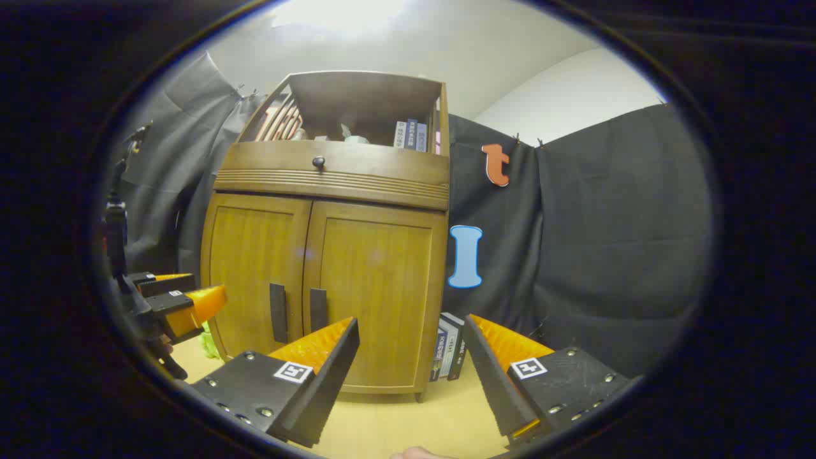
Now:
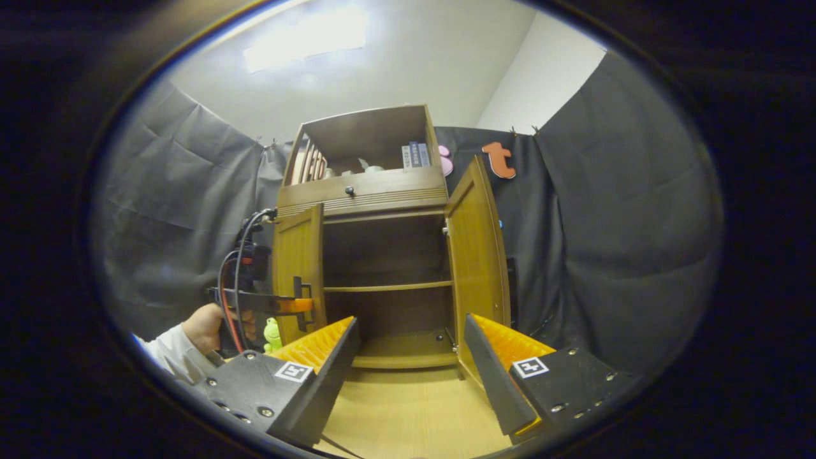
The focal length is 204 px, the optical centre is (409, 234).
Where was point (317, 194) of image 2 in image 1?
[277, 158]
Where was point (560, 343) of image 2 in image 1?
hidden
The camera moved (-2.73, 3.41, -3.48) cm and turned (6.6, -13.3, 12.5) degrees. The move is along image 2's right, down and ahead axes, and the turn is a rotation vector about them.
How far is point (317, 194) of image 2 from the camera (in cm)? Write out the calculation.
In image 1: (277, 158)
Lens distortion: too large to triangulate
Depth by eye ≈ 61.4 cm
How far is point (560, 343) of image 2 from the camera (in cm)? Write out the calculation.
In image 1: hidden, so can't triangulate
Depth by eye ≈ 82.8 cm
